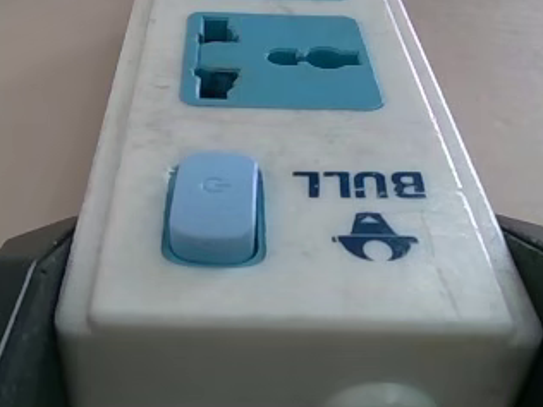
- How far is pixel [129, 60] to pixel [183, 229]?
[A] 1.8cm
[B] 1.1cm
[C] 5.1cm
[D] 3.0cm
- [C] 5.1cm
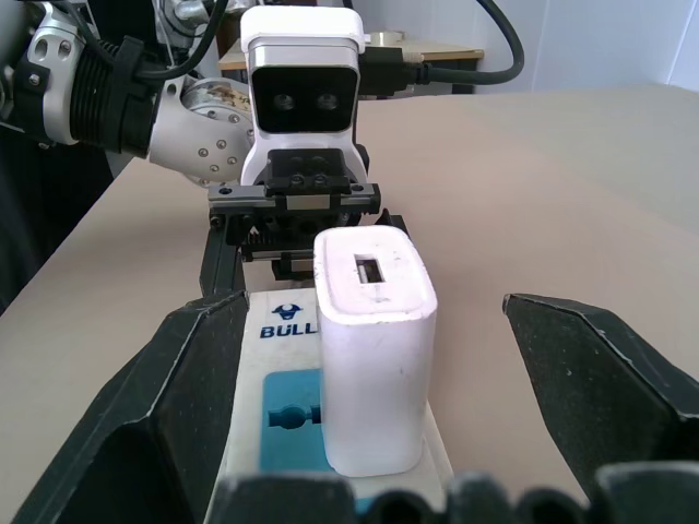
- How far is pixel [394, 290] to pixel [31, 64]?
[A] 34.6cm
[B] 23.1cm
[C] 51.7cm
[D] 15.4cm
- [B] 23.1cm
